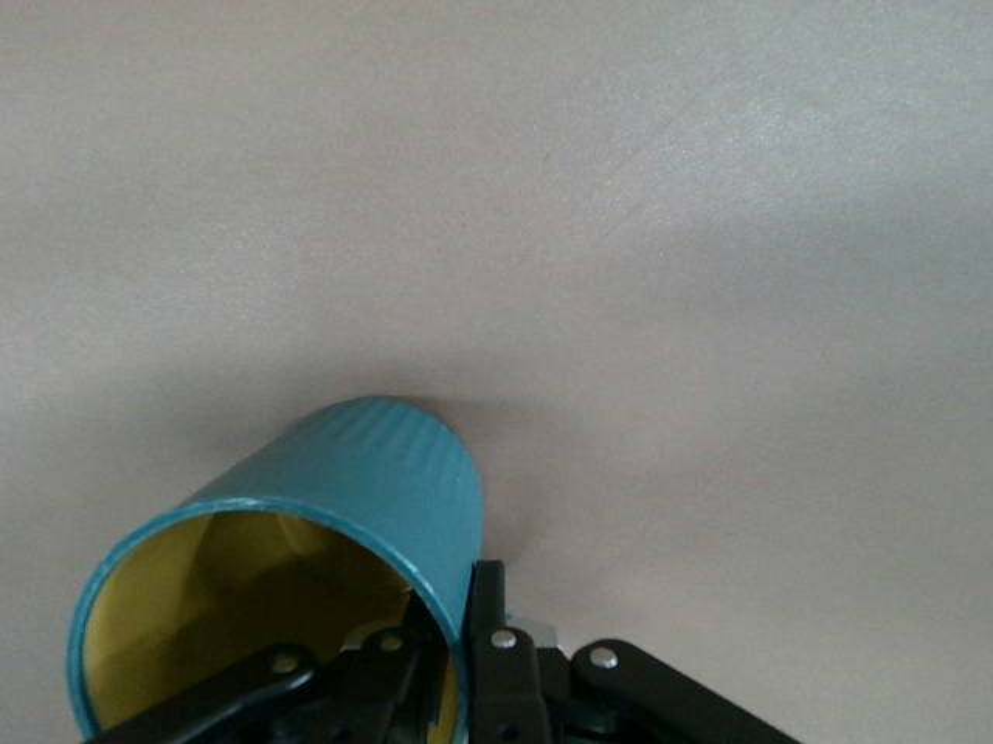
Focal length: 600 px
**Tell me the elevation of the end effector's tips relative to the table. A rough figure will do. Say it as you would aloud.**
forty-six millimetres

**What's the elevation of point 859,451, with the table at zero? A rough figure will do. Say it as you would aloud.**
zero millimetres

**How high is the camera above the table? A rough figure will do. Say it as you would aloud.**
one hundred ninety-eight millimetres

